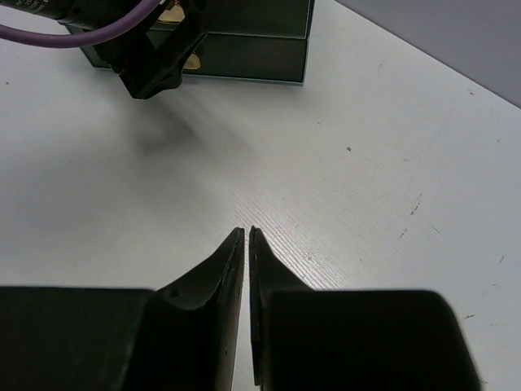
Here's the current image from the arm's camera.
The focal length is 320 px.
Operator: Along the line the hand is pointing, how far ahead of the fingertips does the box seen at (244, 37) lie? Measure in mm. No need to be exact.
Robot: 333
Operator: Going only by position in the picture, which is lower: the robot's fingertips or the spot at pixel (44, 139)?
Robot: the robot's fingertips
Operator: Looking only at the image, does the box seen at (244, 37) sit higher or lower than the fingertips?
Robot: higher
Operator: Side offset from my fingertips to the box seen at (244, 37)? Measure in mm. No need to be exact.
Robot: left by 16
